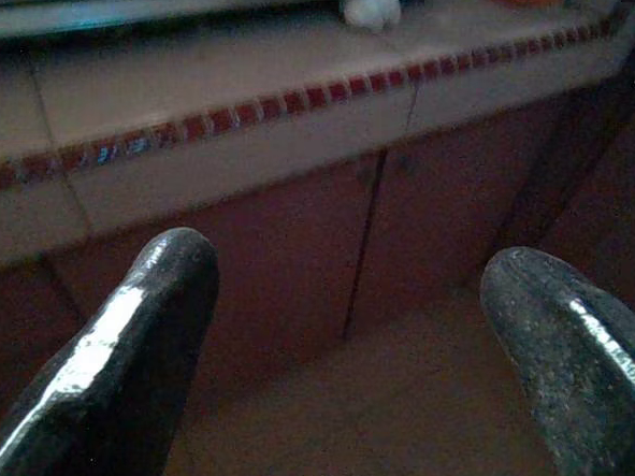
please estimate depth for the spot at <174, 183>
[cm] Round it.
Around 31 cm.
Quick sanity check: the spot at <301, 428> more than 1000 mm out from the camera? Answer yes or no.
No
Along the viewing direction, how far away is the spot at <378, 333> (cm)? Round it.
Looks like 95 cm.
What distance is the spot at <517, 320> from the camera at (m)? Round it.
Close to 0.08 m.
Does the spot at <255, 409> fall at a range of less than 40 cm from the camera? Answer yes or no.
No
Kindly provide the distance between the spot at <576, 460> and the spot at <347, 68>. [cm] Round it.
33 cm or so.
